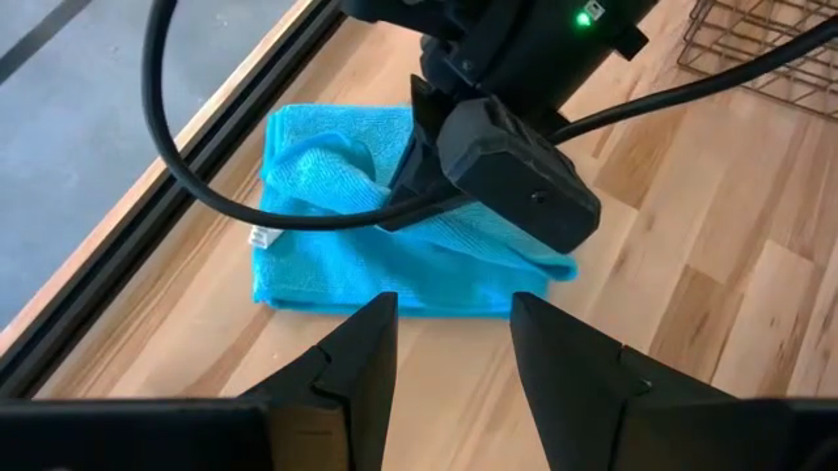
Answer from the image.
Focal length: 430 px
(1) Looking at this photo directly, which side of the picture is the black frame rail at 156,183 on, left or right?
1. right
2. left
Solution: 2. left
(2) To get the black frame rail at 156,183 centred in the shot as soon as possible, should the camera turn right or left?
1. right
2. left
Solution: 2. left
